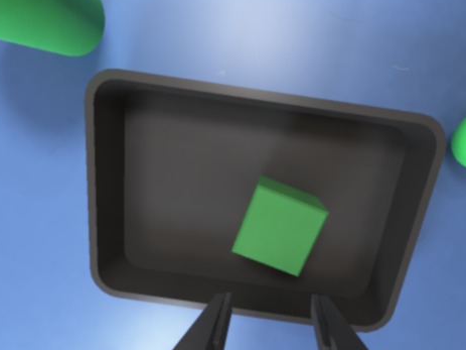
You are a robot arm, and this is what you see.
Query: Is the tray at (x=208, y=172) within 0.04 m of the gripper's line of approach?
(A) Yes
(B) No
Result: B
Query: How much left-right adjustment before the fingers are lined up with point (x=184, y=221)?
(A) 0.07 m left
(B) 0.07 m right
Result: A
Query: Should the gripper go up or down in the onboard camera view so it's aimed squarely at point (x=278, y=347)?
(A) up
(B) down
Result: B
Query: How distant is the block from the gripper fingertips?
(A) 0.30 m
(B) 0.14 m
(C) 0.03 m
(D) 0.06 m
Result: D
